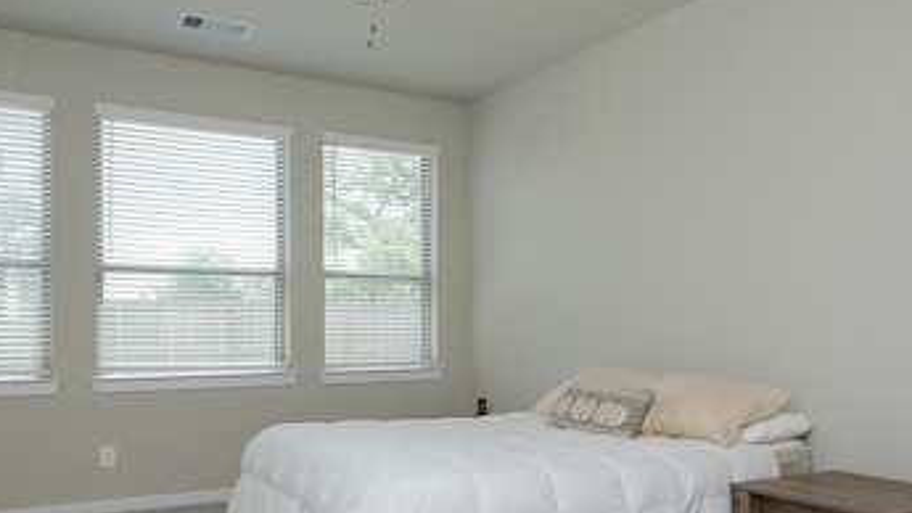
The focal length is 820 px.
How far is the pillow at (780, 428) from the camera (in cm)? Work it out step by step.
Endpoints: (739, 433), (813, 425)
Physical size ≈ 31.8 cm
Size in the image = √((813 − 739)² + (433 − 425)²) = 74 px
Distance = focal length × physical size ÷ size in the image = 820 × 31.8 ÷ 74 = 352.4 cm
